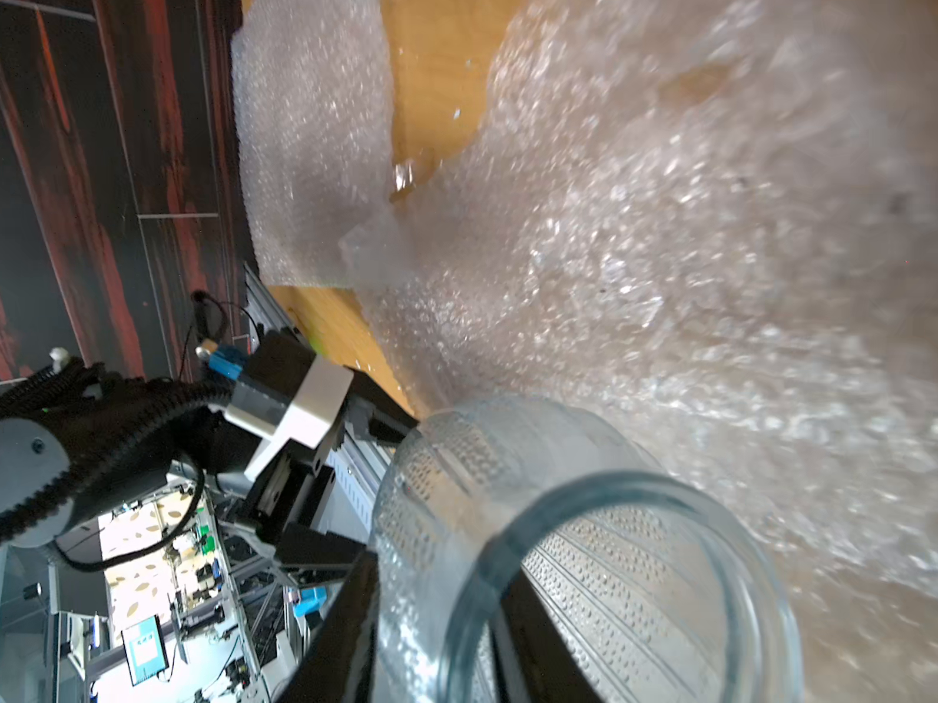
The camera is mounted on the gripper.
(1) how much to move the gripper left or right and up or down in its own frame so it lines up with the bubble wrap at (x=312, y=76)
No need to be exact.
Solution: left 4 inches; up 5 inches
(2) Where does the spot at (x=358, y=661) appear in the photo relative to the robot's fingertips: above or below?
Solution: below
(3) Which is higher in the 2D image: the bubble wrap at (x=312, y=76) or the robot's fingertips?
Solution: the bubble wrap at (x=312, y=76)
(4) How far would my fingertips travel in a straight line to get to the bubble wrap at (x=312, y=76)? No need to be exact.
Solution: about 16 inches
